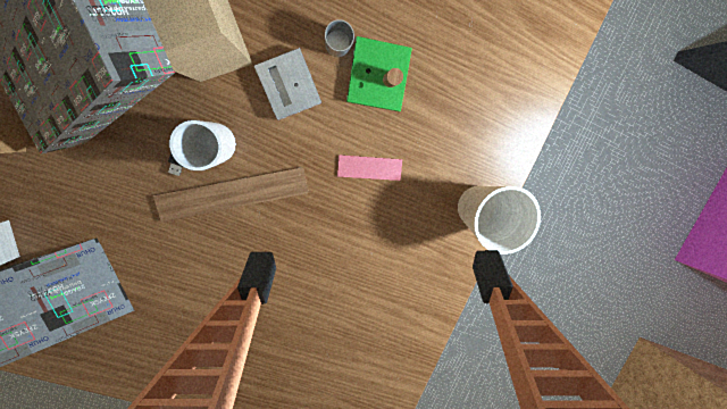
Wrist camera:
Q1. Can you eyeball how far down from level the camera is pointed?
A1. About 76°

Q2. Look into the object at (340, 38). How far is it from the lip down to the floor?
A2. About 34 mm

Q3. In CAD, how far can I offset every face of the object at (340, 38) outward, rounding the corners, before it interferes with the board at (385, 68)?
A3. About 5 mm

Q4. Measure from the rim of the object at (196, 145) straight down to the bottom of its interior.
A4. About 65 mm

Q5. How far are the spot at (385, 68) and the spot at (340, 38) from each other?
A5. About 62 mm

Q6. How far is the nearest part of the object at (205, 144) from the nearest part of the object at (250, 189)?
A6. About 23 mm

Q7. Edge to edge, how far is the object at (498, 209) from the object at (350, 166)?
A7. About 84 mm

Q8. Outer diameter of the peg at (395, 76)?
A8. About 18 mm

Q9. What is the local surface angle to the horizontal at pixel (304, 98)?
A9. About 0°

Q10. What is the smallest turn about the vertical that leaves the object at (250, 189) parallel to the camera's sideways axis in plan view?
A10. About 10°

